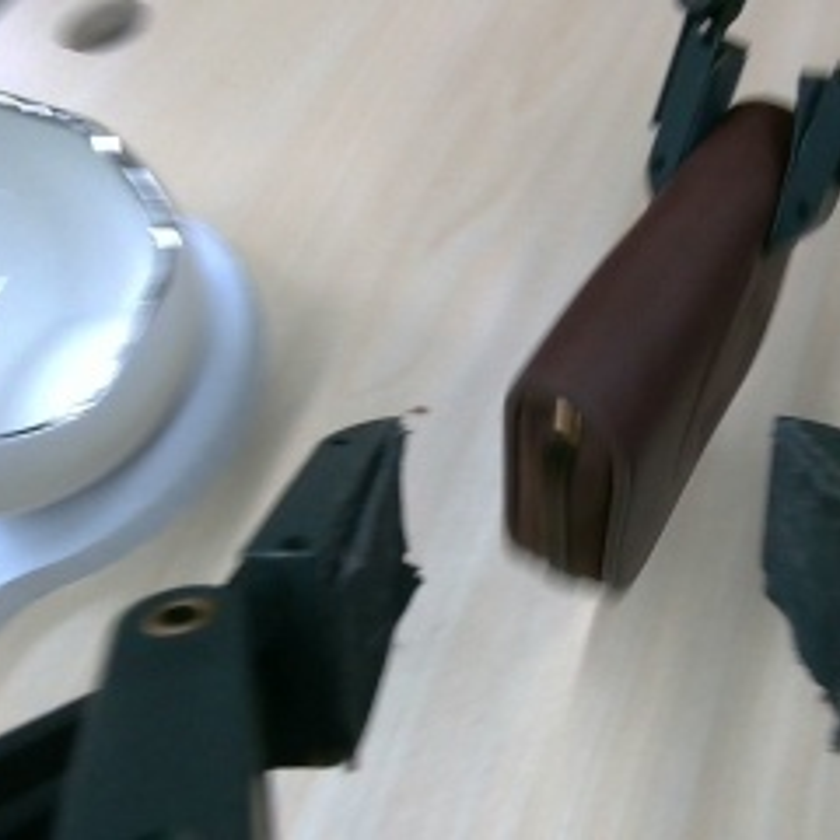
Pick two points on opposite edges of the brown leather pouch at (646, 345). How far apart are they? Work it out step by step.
Physical span ≈ 11.3 cm
Endpoints: (537, 552), (774, 107)
Span in the image = √((774 - 537)² + (552 - 107)²) = 504 px
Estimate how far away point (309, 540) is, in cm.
7.2
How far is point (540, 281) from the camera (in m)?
0.295
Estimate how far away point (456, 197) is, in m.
0.323
